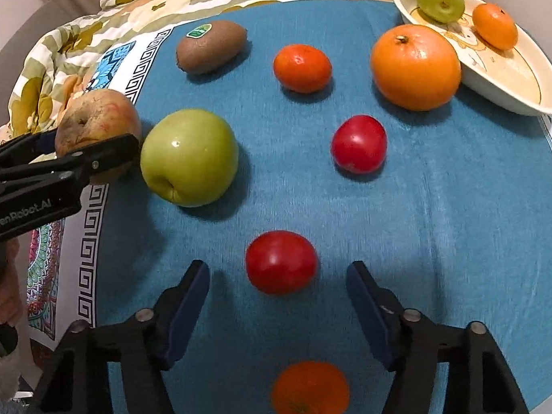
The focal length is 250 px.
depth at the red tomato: 10 centimetres.
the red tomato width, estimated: 3 centimetres.
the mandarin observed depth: 8 centimetres.
